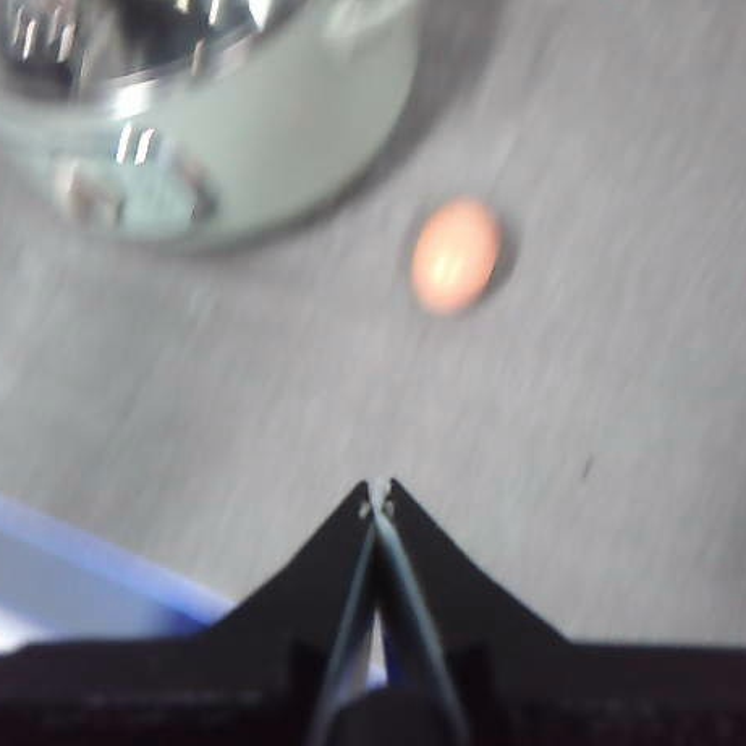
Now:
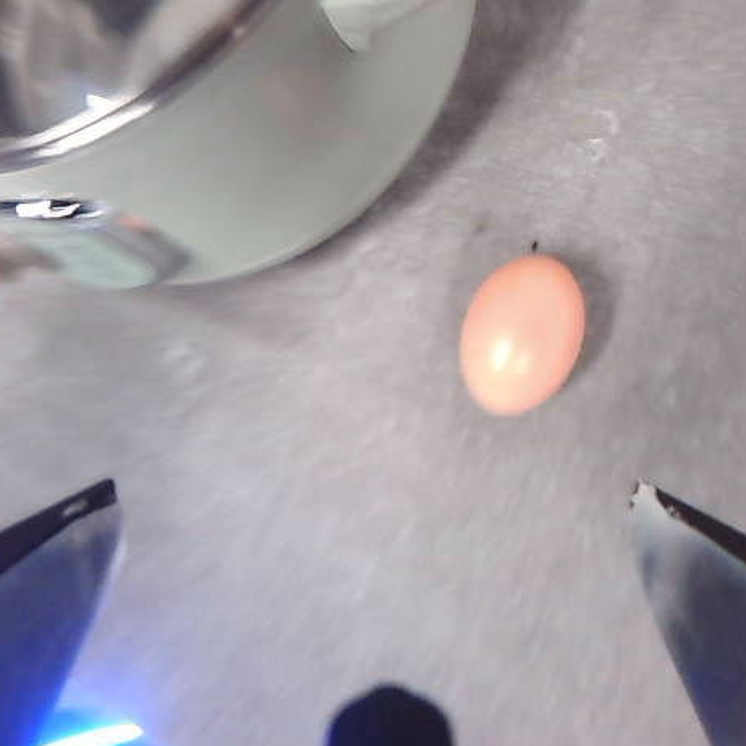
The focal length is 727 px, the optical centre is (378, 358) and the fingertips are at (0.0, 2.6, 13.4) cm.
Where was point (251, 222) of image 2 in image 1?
[274, 173]
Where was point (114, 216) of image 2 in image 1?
[179, 151]
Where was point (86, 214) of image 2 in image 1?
[161, 148]
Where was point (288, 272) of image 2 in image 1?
[285, 238]
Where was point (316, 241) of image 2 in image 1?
[310, 203]
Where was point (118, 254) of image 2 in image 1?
[171, 189]
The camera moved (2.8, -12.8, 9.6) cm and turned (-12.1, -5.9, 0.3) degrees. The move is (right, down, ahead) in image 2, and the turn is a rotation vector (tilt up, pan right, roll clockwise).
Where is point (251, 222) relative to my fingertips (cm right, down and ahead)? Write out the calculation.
Same point in image 1: (274, 173)
Lens distortion: small
Without the rotation = (274, 173) rotated by (12.1, 5.9, -0.3) degrees = (343, 1)
Parallax in y = 1 − 222 = -221 px
Pixels from centre = 1 − 358 = -357 px
Depth = (focal length × move down − pixels from centre × move ahead) ÷ parallax = (727 × (-12.8) − (-357) × 9.6) ÷ (-221) = (-9305.6 − (-3427.2)) ÷ (-221) = -5878.4 ÷ (-221) = 26.6 cm
Right of the camera = (x − centre x) × depth ÷ focal length = (251 − 378) × 26.6 ÷ 727 = -4.6 cm
Down from the camera = (y − centre y) × depth ÷ focal length = (222 − 358) × 26.6 ÷ 727 = -5.0 cm
From the fingertips = (right, down, depth) − fingertips = (-4.6, -5.0, 26.6) − (0.0, 2.6, 13.4) = (-4.6, -7.6, 13.2) cm
Between the fingers? no
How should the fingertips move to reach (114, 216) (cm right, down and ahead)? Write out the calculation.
Same point in image 1: (179, 151)
Lens distortion: small
Without the rotation = (179, 151) rotated by (12.1, 5.9, -0.3) degrees = (243, -20)
Parallax in y = -20 − 216 = -236 px
Pixels from centre = -20 − 358 = -378 px
Depth = (focal length × move down − pixels from centre × move ahead) ÷ parallax = (727 × (-12.8) − (-378) × 9.6) ÷ (-236) = (-9305.6 − (-3628.8)) ÷ (-236) = -5676.8 ÷ (-236) = 24.1 cm
Right of the camera = (x − centre x) × depth ÷ focal length = (114 − 378) × 24.1 ÷ 727 = -8.8 cm
Down from the camera = (y − centre y) × depth ÷ focal length = (216 − 358) × 24.1 ÷ 727 = -4.7 cm
From the fingertips = (right, down, depth) − fingertips = (-8.8, -4.7, 24.1) − (0.0, 2.6, 13.4) = (-8.8, -7.3, 10.7) cm
Between the fingers? no
